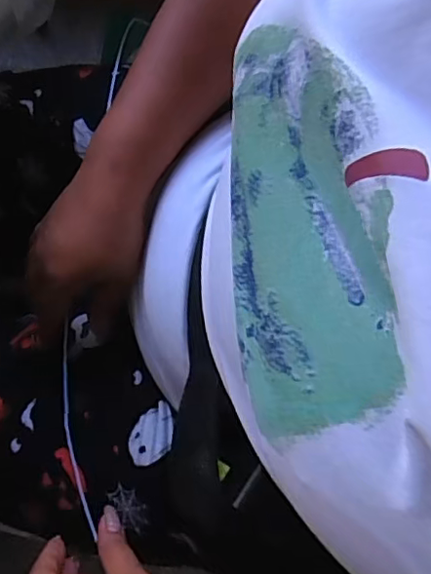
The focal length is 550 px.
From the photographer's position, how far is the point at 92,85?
1.465ft

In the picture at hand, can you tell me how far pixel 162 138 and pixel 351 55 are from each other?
163 millimetres

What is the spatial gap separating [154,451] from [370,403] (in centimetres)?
21.7

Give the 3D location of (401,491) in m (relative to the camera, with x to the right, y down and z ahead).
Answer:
(0.053, 0.058, 0.199)

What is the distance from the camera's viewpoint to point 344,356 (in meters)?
0.206

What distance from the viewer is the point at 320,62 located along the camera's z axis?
0.208 m

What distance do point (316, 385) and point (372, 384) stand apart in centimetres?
1.9

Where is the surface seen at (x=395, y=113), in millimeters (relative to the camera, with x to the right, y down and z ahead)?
(59, -60, 193)

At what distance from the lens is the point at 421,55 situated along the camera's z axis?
0.194 m

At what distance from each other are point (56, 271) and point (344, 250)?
20.6 cm

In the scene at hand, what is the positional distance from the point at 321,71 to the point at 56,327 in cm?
27.9

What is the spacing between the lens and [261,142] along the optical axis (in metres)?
0.236

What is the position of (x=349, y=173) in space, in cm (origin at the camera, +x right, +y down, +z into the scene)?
(4.5, -4.2, 20.2)

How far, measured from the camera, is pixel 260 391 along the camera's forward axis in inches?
9.49

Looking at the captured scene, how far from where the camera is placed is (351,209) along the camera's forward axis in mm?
204

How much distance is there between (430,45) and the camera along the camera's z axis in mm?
192

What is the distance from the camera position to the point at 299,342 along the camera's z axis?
0.708ft
